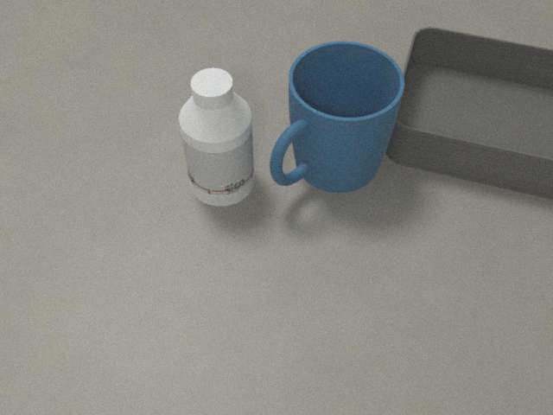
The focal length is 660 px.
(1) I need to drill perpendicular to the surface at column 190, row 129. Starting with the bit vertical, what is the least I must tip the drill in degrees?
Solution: 57
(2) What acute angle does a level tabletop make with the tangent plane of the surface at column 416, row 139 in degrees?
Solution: 90
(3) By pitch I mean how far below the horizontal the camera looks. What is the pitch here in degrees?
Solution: 53
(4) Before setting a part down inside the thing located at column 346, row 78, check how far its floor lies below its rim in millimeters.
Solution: 91
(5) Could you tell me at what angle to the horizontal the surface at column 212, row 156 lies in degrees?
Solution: 90
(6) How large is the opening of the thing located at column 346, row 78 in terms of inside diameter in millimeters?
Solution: 82
